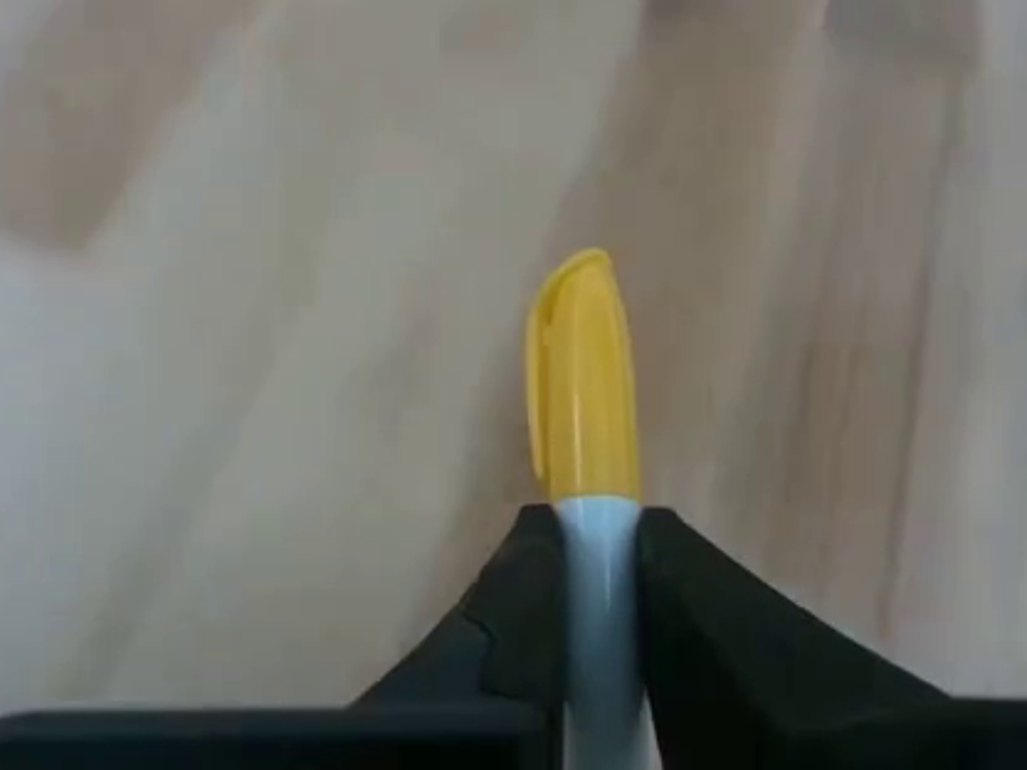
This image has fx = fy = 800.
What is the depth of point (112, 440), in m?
0.14
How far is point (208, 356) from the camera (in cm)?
15.1
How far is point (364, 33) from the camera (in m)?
0.18
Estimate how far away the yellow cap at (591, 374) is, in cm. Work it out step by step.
Real span ≈ 1.5 cm
Endpoints: (526, 379), (629, 372)
Span in pixels = √((629 - 526)² + (379 - 372)²) = 103 px
Distance from the camera = focal length · real span / span in pixels = 800 · 1.5 / 103 = 11.7 cm
